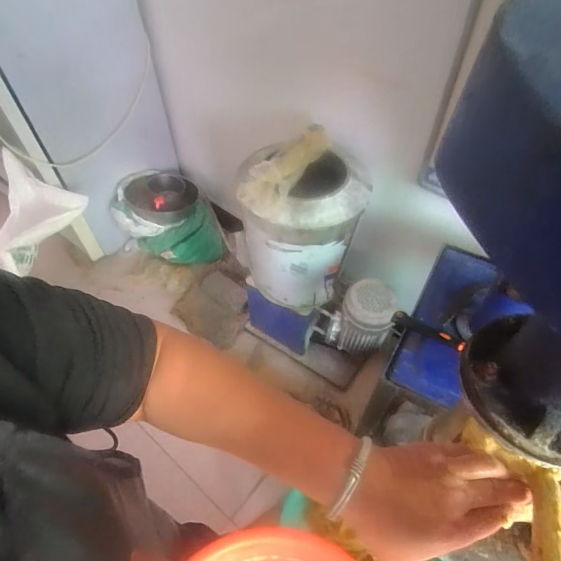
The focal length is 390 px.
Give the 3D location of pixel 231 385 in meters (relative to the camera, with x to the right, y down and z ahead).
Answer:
(-0.043, 0.092, 0.330)

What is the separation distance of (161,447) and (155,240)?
87.0 cm

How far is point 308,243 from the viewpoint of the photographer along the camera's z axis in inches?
40.04

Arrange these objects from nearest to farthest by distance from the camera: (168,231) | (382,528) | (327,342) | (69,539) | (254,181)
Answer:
(69,539) < (382,528) < (254,181) < (327,342) < (168,231)

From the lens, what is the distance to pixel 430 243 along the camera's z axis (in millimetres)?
1258

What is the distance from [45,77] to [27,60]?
65 millimetres

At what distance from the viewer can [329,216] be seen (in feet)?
3.203

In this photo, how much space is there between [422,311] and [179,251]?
139.0cm

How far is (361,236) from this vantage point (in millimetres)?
1391

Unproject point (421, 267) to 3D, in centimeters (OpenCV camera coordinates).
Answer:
(47.0, -3.8, 129.4)

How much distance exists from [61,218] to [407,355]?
139.1cm

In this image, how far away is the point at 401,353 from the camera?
80.0 centimetres

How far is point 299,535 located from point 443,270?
26.34 inches

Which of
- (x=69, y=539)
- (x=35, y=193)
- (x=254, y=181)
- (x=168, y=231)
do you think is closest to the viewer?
(x=69, y=539)

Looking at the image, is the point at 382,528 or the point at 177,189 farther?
the point at 177,189

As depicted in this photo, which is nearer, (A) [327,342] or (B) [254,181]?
(B) [254,181]

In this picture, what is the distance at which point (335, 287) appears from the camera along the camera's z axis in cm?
151.2

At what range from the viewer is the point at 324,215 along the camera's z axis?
972 mm

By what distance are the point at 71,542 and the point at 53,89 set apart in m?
1.657

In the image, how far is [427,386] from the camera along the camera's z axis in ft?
2.474

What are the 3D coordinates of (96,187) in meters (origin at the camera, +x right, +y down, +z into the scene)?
(-0.840, -0.420, 1.788)

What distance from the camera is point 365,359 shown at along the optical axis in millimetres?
1436

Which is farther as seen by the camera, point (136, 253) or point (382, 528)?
point (136, 253)
